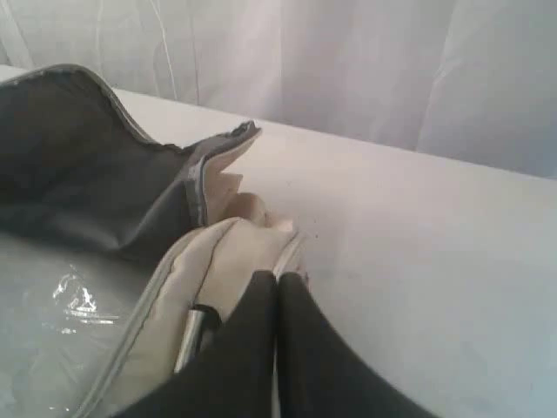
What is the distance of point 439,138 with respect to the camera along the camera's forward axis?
695 mm

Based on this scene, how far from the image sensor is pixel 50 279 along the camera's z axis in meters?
0.465

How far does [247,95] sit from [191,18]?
0.153 meters

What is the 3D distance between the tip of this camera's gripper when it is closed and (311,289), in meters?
0.365

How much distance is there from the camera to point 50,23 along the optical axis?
0.834m

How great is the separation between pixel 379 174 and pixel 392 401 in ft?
1.864

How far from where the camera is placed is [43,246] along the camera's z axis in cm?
49.5

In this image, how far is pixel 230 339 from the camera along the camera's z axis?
0.267ft

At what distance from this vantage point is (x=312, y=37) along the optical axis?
649 millimetres

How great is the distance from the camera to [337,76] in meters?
0.679

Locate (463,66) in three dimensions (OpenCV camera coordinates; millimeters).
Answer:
(260, -173, 606)

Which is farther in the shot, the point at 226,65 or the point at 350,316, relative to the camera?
the point at 226,65

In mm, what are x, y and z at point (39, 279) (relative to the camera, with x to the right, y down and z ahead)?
(-256, 96, 466)

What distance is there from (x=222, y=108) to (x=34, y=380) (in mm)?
540

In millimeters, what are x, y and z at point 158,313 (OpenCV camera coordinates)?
(-77, 81, 282)

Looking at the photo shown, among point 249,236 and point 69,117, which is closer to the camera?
point 249,236

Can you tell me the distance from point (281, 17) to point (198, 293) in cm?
48.4

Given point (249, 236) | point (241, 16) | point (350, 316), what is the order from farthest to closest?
point (241, 16)
point (350, 316)
point (249, 236)

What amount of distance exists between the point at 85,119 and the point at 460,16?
19.77 inches

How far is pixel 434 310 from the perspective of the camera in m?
0.456

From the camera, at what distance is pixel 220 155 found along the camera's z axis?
0.379 m

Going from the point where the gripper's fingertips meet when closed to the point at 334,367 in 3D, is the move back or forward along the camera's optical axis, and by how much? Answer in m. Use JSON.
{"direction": "back", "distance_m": 0.047}

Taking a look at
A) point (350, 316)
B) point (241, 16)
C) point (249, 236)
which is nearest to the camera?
point (249, 236)

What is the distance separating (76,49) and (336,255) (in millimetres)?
680

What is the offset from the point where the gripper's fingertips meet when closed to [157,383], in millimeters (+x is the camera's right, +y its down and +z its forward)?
(-73, 87, 146)

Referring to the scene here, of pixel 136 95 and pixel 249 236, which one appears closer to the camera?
pixel 249 236

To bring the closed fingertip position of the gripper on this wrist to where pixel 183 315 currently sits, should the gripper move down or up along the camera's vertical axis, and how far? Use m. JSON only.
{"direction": "down", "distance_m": 0.052}
